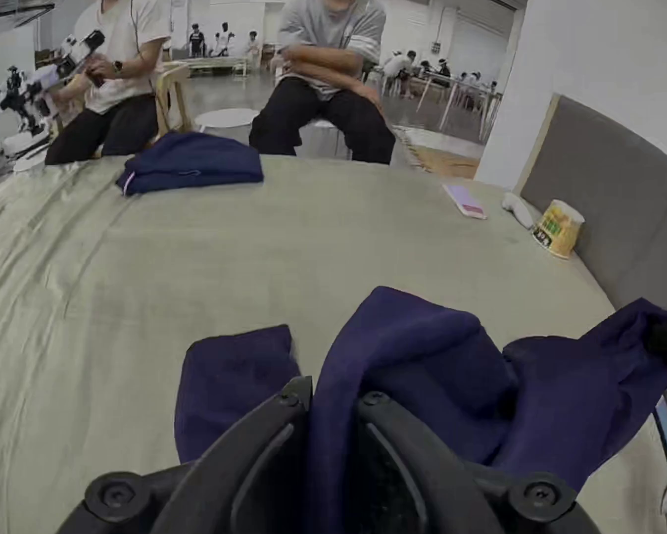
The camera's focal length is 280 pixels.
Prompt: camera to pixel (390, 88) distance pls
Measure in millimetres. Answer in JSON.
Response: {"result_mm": 5360}

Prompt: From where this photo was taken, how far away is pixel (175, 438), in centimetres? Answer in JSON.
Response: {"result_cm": 20.3}

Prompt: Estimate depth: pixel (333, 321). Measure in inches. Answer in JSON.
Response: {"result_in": 13.5}

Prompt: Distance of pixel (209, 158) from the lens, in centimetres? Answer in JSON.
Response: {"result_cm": 55.3}

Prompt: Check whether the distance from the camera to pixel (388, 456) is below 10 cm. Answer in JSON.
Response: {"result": true}

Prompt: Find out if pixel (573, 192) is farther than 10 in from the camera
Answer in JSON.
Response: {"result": true}

